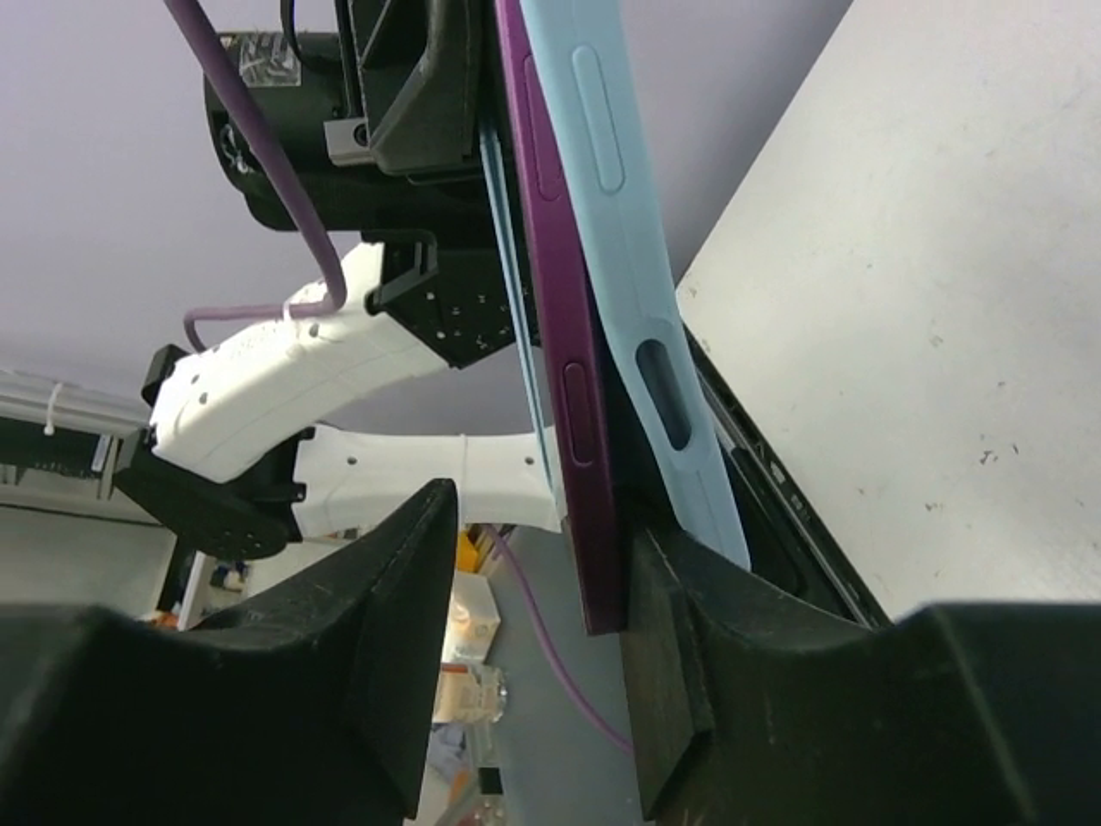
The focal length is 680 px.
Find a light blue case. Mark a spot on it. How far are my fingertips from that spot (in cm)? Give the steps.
Where the fingertips would meet: at (533, 496), depth ~ 14.9 cm
Light blue case: at (578, 47), depth ~ 8.5 cm
Forward = object depth - fingertip depth = 8.5 - 14.9 = -6.4 cm
Right of the fingertips ~ 0.7 cm
Down from the fingertips ~ -6.4 cm
Total distance = sqrt(forward**2 + right**2 + down**2) = sqrt((-6.4)**2 + 0.7**2 + (-6.4)**2) = 9.1 cm
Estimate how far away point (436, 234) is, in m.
0.27
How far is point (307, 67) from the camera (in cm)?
23.1
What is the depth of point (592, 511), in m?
0.12
